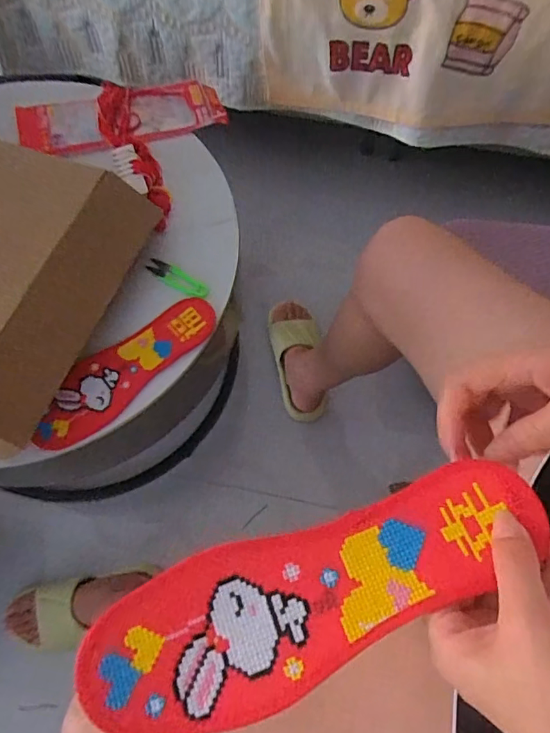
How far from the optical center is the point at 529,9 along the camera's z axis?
29.72 inches

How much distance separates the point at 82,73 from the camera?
942mm

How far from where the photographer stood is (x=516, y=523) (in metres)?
0.262

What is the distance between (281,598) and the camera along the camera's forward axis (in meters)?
0.265

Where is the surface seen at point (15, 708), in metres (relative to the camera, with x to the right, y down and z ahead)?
(-0.389, 0.513, 0.755)

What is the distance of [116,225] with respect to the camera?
0.587 metres

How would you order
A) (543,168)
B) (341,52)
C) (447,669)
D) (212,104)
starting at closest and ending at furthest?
(447,669) < (212,104) < (341,52) < (543,168)

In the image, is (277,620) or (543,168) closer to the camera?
(277,620)

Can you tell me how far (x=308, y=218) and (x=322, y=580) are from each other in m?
1.004

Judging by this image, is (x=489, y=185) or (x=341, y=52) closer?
(x=341, y=52)

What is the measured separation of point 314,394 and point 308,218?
0.502 m

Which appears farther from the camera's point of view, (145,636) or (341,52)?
(341,52)

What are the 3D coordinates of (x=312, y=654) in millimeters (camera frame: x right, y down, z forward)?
(19, 144, 251)

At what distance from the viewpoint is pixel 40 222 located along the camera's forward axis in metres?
0.555

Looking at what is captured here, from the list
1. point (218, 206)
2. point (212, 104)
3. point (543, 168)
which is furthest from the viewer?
point (543, 168)

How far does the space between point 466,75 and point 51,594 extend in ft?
3.418

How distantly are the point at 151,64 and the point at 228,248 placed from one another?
0.502m

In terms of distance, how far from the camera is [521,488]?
0.273m

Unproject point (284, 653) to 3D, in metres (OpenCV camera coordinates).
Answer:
(0.005, 0.144, 0.252)

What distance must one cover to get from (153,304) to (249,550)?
1.390 feet

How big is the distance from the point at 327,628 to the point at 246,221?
3.323ft

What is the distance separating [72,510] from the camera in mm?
840

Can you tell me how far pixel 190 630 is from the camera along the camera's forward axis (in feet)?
0.855
